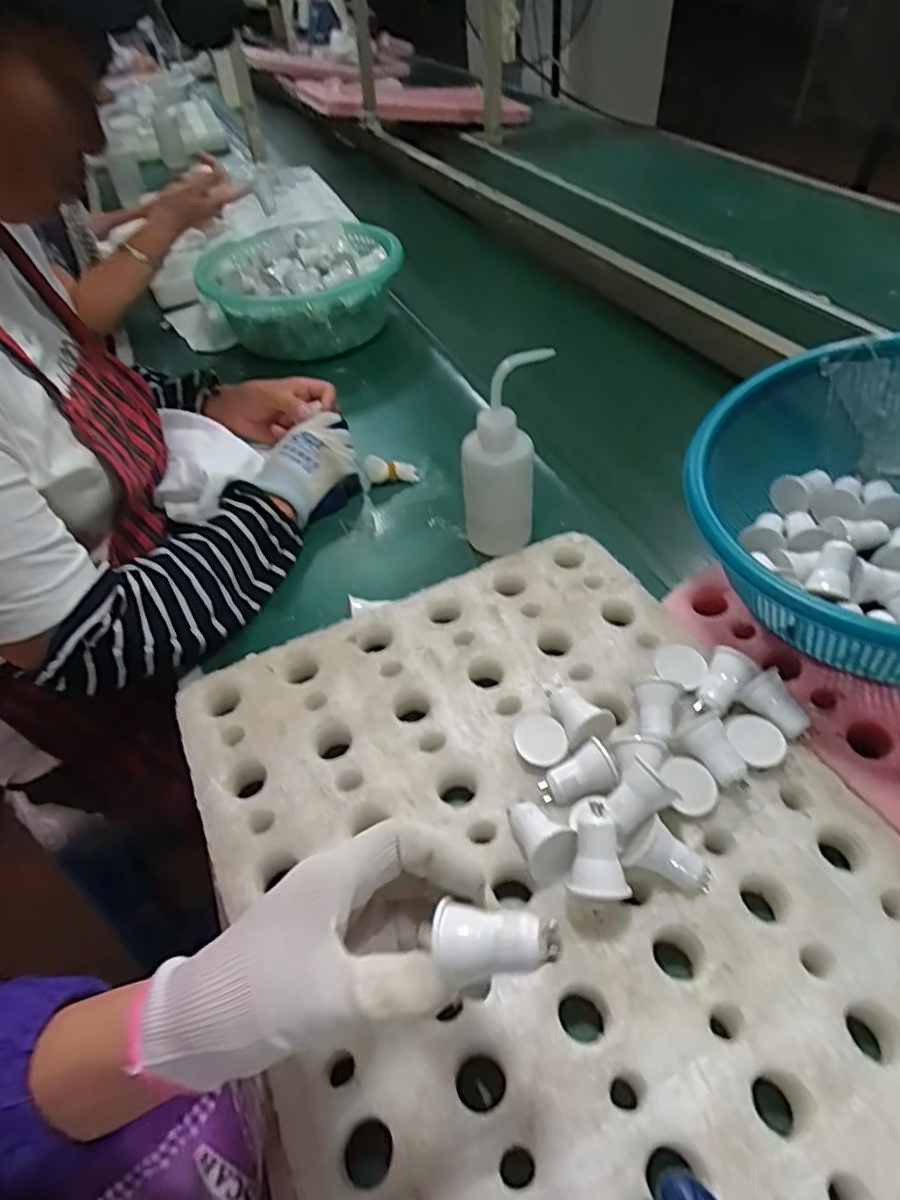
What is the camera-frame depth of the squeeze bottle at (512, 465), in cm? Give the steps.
Edges: (515, 353), (488, 558)
Real span across the line of sight ≈ 18.1 cm
Span in pixels = sqrt((515 - 488)^2 + (558 - 353)^2) = 207 px
Focal length ≈ 650 px
Depth = focal length * real span / span in pixels = 650 * 18.1 / 207 = 56.8 cm
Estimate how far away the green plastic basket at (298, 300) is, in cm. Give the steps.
Edges: (193, 279), (403, 260)
Real span across the line of sight ≈ 29.7 cm
Span in pixels = sqrt((403 - 193)^2 + (279 - 260)^2) = 211 px
Depth = focal length * real span / span in pixels = 650 * 29.7 / 211 = 91.5 cm
